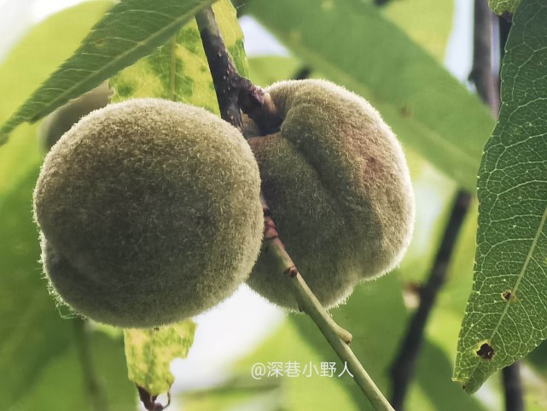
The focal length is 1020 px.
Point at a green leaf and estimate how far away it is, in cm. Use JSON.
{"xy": [156, 354], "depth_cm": 22.0}
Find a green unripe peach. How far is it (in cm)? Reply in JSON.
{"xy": [148, 213], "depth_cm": 15.8}
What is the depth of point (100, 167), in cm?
16.0
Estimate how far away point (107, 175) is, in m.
0.16
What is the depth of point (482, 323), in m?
0.17
